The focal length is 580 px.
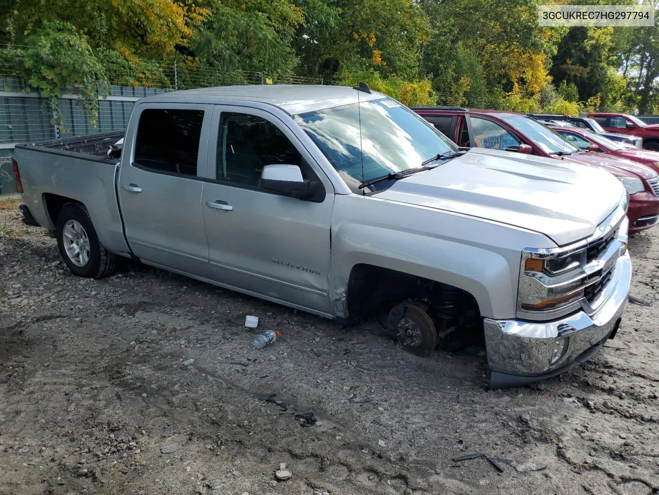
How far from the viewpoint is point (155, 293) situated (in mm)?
5789

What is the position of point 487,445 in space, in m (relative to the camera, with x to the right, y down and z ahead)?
(0.90, 1.13, 3.30)

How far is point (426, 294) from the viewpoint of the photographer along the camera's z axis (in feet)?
13.6

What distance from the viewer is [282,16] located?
17.1 meters

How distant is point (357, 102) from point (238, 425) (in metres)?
2.80

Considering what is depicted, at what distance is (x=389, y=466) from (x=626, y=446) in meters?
1.35

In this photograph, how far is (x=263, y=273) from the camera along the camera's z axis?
4586 millimetres

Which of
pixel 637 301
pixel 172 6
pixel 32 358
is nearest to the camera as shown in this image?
pixel 32 358

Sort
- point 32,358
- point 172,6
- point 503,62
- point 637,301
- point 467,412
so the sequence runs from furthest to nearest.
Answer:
point 503,62, point 172,6, point 637,301, point 32,358, point 467,412

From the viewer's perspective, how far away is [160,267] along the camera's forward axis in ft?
18.0

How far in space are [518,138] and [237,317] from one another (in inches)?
201

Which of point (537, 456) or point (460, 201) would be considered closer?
point (537, 456)

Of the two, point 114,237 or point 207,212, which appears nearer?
point 207,212

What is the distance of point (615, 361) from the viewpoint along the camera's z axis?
4234 millimetres

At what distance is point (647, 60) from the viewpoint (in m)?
53.3

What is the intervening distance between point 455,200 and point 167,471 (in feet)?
7.84

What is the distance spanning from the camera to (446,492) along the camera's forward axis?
2.93 metres

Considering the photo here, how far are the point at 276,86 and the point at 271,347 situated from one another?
2451 mm

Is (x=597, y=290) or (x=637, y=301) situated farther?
(x=637, y=301)

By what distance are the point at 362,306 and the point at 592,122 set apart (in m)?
14.0

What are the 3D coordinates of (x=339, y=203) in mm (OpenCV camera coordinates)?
(70, -307, 4051)

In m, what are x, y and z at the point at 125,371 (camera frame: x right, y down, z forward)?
(-1.49, 0.90, 4.23)

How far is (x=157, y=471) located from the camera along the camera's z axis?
10.3 ft
